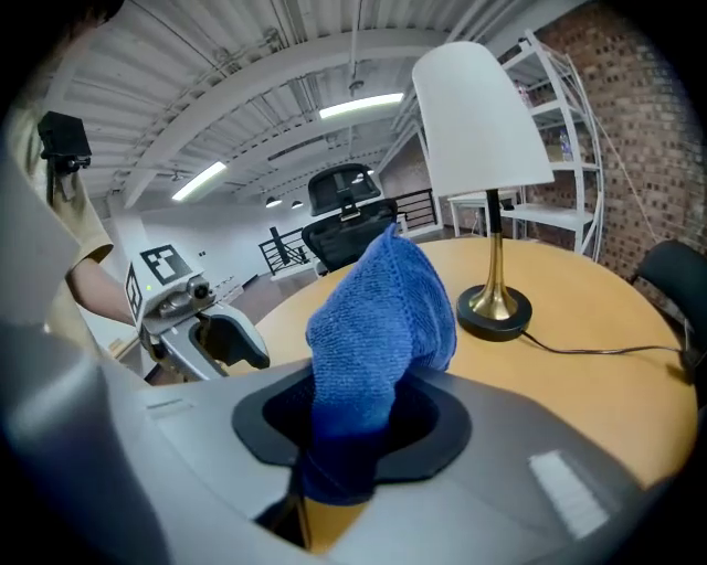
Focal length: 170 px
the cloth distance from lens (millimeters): 66
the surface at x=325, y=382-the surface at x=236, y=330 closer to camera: surface at x=325, y=382
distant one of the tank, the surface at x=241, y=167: can't see any tank
